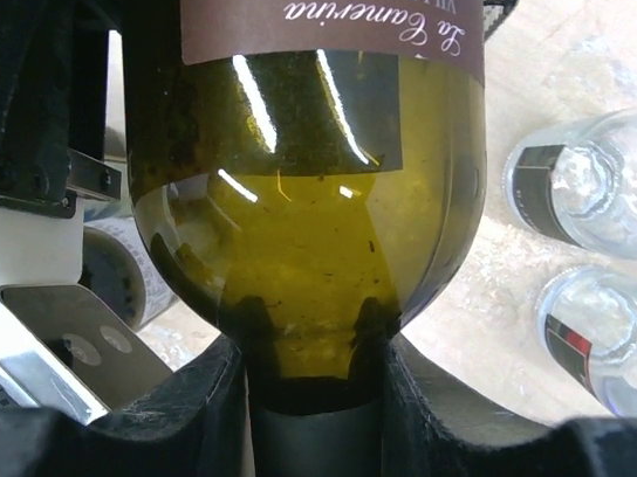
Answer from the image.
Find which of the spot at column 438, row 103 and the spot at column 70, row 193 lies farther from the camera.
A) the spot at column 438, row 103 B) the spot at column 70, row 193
B) the spot at column 70, row 193
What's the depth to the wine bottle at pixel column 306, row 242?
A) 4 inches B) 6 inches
A) 4 inches
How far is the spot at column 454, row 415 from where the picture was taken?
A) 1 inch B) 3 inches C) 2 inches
B) 3 inches
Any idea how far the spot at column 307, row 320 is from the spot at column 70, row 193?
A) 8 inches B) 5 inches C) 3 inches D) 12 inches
C) 3 inches
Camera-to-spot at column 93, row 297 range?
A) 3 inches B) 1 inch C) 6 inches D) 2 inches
C) 6 inches
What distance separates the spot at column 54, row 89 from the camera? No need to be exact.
4 inches
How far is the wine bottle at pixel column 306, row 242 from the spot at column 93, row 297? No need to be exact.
3 inches
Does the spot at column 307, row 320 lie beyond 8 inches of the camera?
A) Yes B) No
B) No
